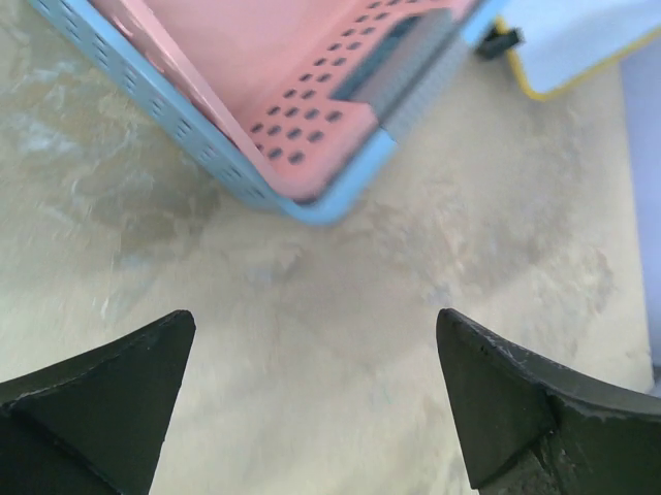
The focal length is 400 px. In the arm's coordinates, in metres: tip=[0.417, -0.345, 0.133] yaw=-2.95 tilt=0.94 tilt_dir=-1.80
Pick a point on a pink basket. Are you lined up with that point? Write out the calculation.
Pink basket: at (260, 66)
Going straight down, the gripper lands at: (228, 290)
Gap right in the image ≈ 0.016 m
Gap up in the image ≈ 0.136 m
Image right, in the arm's axes = (cos(yaw), sin(yaw)) = (cos(-2.95), sin(-2.95)) = (-0.982, -0.190)
Image up, in the arm's axes = (-sin(yaw), cos(yaw)) = (0.190, -0.982)
Move = gap right * image right + gap up * image up = 0.016 * (-0.982, -0.190) + 0.136 * (0.190, -0.982) = (0.010, -0.137) m
New position = tip + move = (0.417, -0.345) + (0.010, -0.137) = (0.427, -0.482) m
Length of the move = sqrt(0.010^2 + (-0.137)^2) = 0.137 m
Lined up (within 0.02 m)? 0.137 >= 0.02, so no
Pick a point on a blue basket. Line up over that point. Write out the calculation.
Blue basket: at (90, 26)
Going straight down, the gripper lands at: (228, 290)
Gap right in the image ≈ -0.071 m
Gap up in the image ≈ 0.100 m
Image right, in the arm's axes = (cos(yaw), sin(yaw)) = (cos(-2.95), sin(-2.95)) = (-0.982, -0.190)
Image up, in the arm's axes = (-sin(yaw), cos(yaw)) = (0.190, -0.982)
Move = gap right * image right + gap up * image up = -0.071 * (-0.982, -0.190) + 0.100 * (0.190, -0.982) = (0.089, -0.085) m
New position = tip + move = (0.417, -0.345) + (0.089, -0.085) = (0.506, -0.430) m
Length of the move = sqrt(0.089^2 + (-0.085)^2) = 0.123 m
Lined up to begin with (within 0.02 m)? 0.123 >= 0.02, so no
